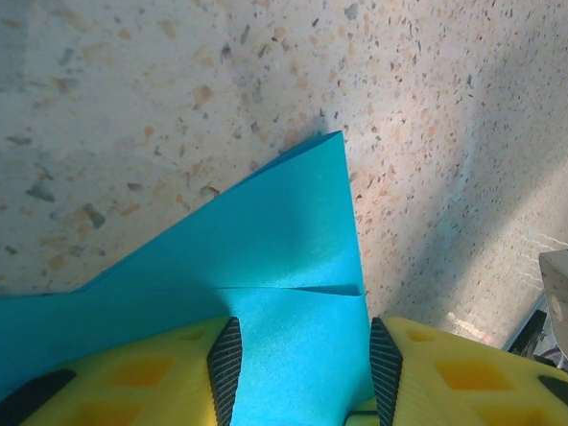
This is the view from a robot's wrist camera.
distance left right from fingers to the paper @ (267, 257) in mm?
9 mm left
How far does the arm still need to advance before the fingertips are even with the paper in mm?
8 mm
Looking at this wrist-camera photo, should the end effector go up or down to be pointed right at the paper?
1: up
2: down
1: up
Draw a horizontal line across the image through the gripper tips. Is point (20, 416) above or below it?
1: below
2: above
1: below
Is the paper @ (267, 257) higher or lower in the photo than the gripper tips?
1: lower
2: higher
2: higher
